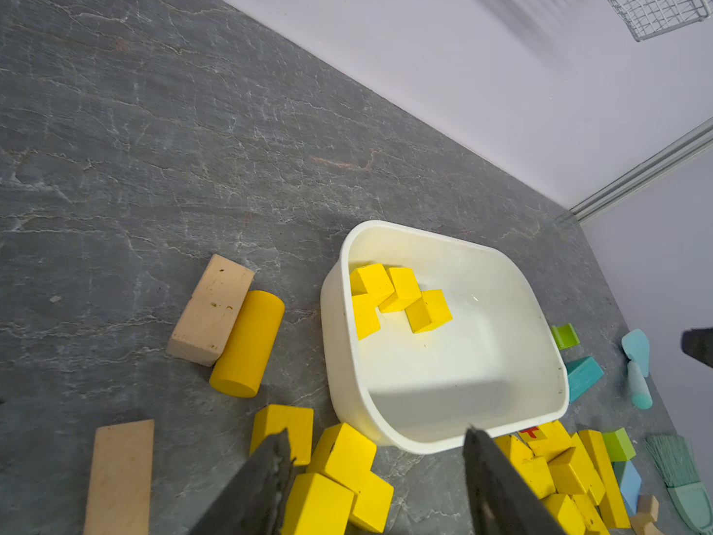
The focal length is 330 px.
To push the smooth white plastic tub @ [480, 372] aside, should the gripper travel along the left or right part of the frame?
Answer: right
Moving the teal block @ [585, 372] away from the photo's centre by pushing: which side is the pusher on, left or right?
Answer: left
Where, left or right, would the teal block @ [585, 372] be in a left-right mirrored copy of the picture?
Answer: left
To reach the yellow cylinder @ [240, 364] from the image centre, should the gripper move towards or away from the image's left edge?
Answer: towards
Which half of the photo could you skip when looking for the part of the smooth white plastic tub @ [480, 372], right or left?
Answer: left
